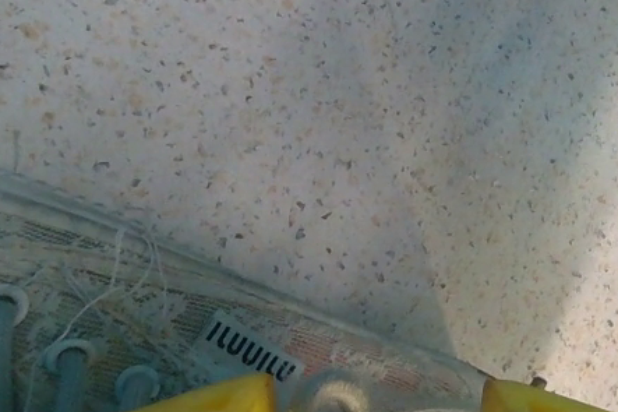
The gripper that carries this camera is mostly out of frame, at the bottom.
Operator: Tell me the sideways distance I'd have to cover to line up with the small white label. (in mm) Digits only. Positive means right.
Robot: -33
Operator: How far ahead, along the approach direction, is the small white label from the gripper fingers, in mm? Digits only.
Robot: 25
